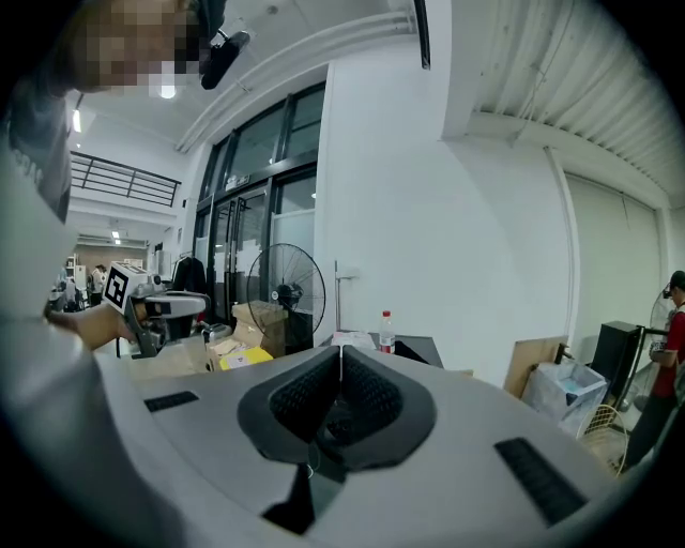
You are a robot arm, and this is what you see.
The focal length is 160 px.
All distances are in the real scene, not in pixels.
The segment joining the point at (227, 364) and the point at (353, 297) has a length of 3.7 feet.
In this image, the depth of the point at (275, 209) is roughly 6.9 feet.
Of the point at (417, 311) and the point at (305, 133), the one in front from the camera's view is the point at (417, 311).
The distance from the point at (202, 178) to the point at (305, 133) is 10.2 feet.
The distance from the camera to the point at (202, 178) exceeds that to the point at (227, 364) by 6.7 feet.
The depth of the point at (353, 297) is 4.3 feet.
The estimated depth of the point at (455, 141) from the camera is 3.3 feet.
